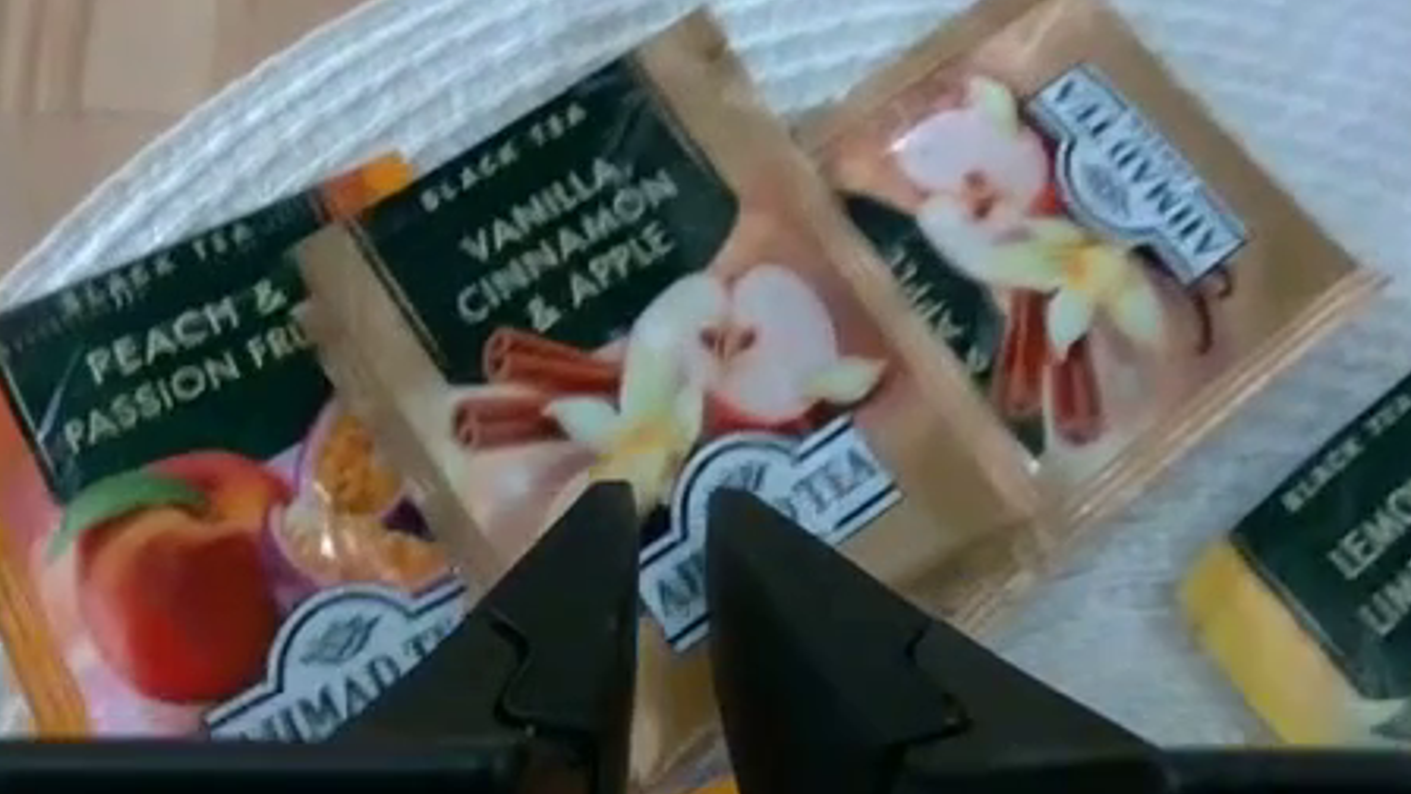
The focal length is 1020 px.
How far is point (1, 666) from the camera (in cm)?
11.9
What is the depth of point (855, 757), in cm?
6.5
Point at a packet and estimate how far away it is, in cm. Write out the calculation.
Pixel: (1125, 275)
Opposite edges: (929, 36), (1223, 418)
Size in the image = sqrt((1223 - 929)**2 + (418 - 36)**2) = 482 px
Real size ~ 6.8 cm
Distance = focal length * real size / size in the image = 1020 * 6.8 / 482 = 14.4 cm
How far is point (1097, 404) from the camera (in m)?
0.134
